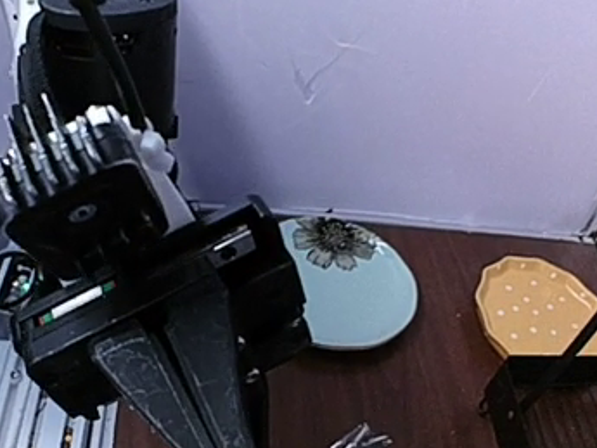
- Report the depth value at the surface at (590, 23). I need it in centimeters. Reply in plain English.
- The distance between the lens and the surface at (590, 23) is 67.9 cm.
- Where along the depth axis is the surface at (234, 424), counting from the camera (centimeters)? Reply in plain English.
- Looking through the camera, the surface at (234, 424) is about 15.8 cm away.
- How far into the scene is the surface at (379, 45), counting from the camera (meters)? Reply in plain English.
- From the viewpoint of this photo, the surface at (379, 45) is 0.687 m away.
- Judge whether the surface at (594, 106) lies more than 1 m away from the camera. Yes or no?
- no
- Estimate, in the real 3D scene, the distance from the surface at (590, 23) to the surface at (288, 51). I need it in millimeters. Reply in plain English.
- The distance from the surface at (590, 23) to the surface at (288, 51) is 401 mm.
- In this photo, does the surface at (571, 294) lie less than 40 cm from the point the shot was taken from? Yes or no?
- no
